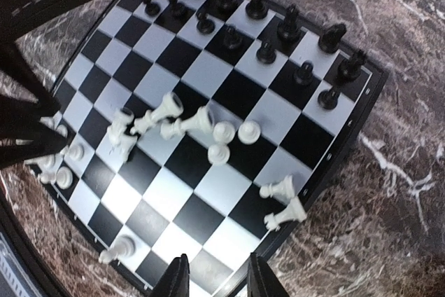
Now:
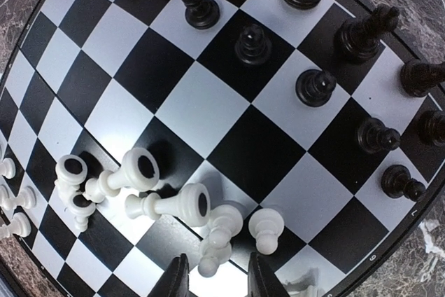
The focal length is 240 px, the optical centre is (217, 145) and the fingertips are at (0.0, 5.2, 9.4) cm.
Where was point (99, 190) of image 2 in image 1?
[145, 122]
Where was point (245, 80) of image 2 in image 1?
[230, 56]
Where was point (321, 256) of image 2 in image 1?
[289, 155]
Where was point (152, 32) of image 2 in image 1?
[178, 37]
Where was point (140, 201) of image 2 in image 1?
[171, 124]
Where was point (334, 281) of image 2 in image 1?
[305, 177]
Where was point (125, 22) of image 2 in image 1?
[161, 33]
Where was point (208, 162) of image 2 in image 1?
[213, 100]
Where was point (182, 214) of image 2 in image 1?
[199, 123]
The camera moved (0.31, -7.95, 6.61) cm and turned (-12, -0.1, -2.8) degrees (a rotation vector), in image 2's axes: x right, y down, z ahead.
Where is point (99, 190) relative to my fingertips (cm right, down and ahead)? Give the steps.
Match in image 1: (145, 122)
Lens distortion: noticeable, but triangulation still works here
Without the rotation = (145, 122) rotated by (12, 0.1, 2.8) degrees = (145, 66)
Shift in y = 66 - 190 = -124 px
Pixels from centre = 66 - 145 = -79 px
Depth = (focal length * move down - pixels from centre * move ahead) / shift = (240 * (-7.95) - (-79) * 6.61) / (-124) = (-1908 - (-522.19)) / (-124) = -1385.81 / (-124) = 11.2 cm
Right of the camera: about -6.0 cm
Down from the camera: about 2.3 cm
Offset = (right, down, depth) - fingertips = (-6.0, 2.3, 11.2) - (0.0, 5.2, 9.4) = (-6.0, -2.9, 1.8) cm
Between the fingers? no
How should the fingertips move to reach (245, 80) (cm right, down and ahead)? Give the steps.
Match in image 1: (230, 56)
Lens distortion: small
Without the rotation = (230, 56) rotated by (12, 0.1, 2.8) degrees = (238, -6)
Shift in y = -6 - 80 = -86 px
Pixels from centre = -6 - 145 = -151 px
Depth = (focal length * move down - pixels from centre * move ahead) / shift = (240 * (-7.95) - (-151) * 6.61) / (-86) = (-1908 - (-998.11)) / (-86) = -909.89 / (-86) = 10.6 cm
Right of the camera = (x - centre x) * depth / focal length = (245 - 217) * 10.6 / 240 = 1.2 cm
Down from the camera = (y - centre y) * depth / focal length = (80 - 145) * 10.6 / 240 = -2.9 cm
Offset = (right, down, depth) - fingertips = (1.2, -2.9, 10.6) - (0.0, 5.2, 9.4) = (1.2, -8.1, 1.2) cm
Between the fingers? no
